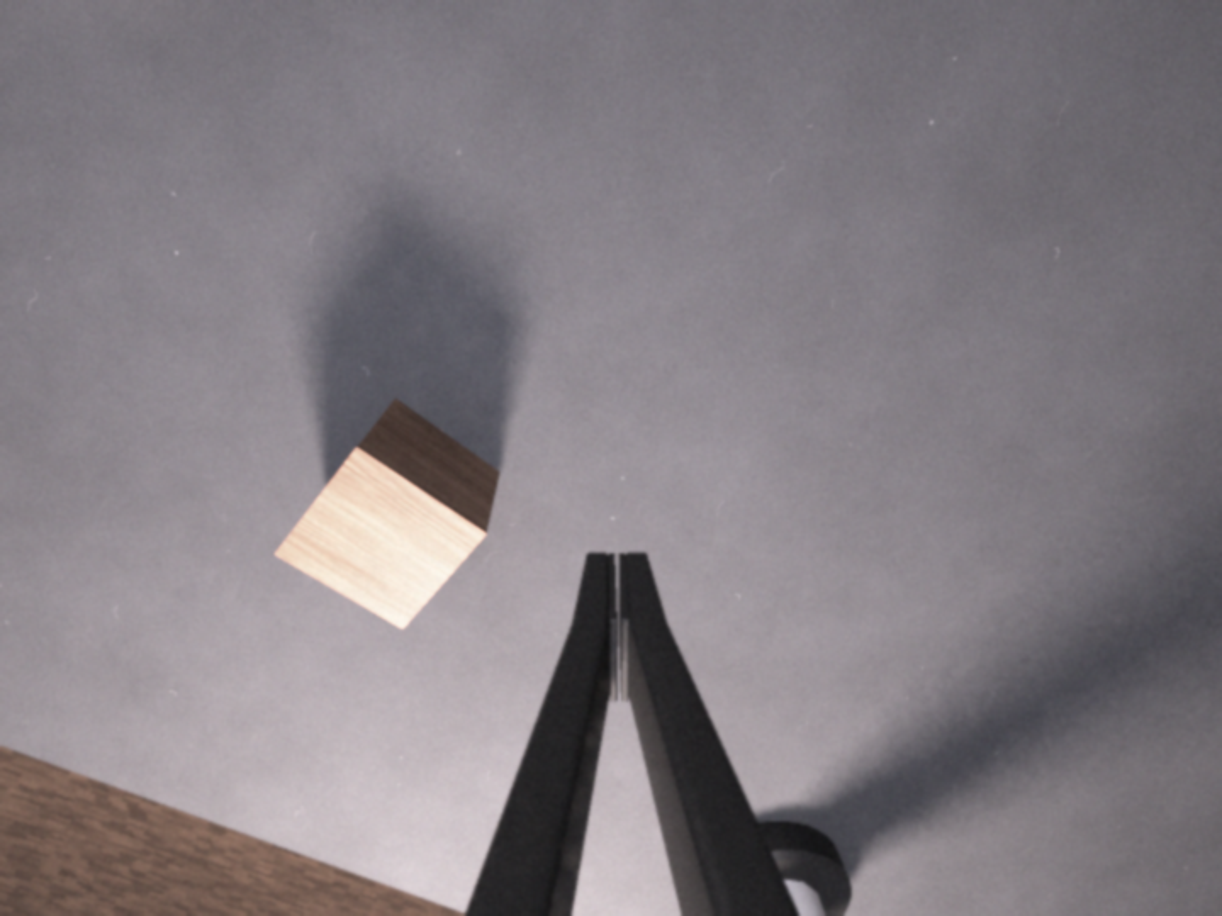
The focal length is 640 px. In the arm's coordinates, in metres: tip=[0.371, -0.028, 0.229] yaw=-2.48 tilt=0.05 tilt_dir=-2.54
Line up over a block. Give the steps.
Block: pixel (396, 516)
Where the gripper would land: (591, 392)
Error right in the image ≈ -0.066 m
Error up in the image ≈ -0.025 m
Image right, in the arm's axes = (cos(yaw), sin(yaw)) = (cos(-2.48), sin(-2.48)) = (-0.789, -0.614)
Image up, in the arm's axes = (-sin(yaw), cos(yaw)) = (0.614, -0.789)
Move = error right · image right + error up · image up = -0.066 · (-0.789, -0.614) + (-0.025) · (0.614, -0.789) = (0.037, 0.060) m
Goal = tip + move = (0.371, -0.028) + (0.037, 0.060) = (0.408, 0.032) m
Distance to move = √(0.037² + 0.060²) = 0.070 m
Lined up to begin with (within 0.02 m)? 0.070 ≥ 0.02, so no
